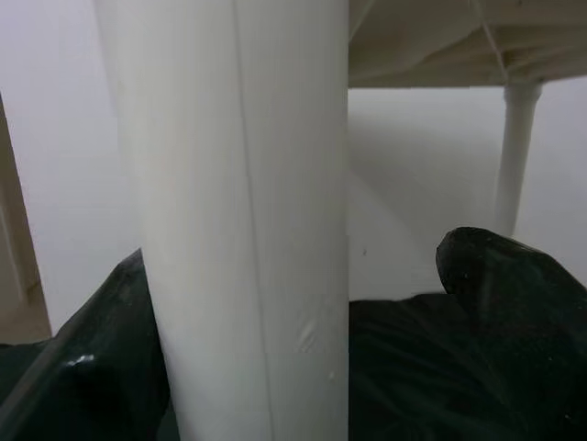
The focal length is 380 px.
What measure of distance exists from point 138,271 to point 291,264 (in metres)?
0.030

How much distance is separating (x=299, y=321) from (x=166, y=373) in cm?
3.0

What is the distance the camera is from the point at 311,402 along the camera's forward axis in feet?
0.212

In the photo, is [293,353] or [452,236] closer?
[293,353]

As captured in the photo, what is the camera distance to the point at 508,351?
69mm

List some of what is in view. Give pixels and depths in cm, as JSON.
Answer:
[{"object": "leg", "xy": [248, 221], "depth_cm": 5.9}]

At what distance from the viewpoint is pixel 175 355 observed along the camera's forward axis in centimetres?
6.8

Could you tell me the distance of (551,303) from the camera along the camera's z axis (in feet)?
0.211

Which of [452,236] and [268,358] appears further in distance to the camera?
[452,236]

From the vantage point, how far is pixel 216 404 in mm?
65

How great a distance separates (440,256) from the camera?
0.099 meters

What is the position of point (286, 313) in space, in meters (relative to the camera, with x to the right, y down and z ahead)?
(-0.002, 0.015, 0.061)

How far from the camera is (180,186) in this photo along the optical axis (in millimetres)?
58

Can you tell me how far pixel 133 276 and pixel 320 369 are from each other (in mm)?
37

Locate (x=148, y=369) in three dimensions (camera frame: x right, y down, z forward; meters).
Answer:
(-0.026, 0.026, 0.064)

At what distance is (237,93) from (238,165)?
0.011m

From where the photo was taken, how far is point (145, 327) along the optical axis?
0.212ft
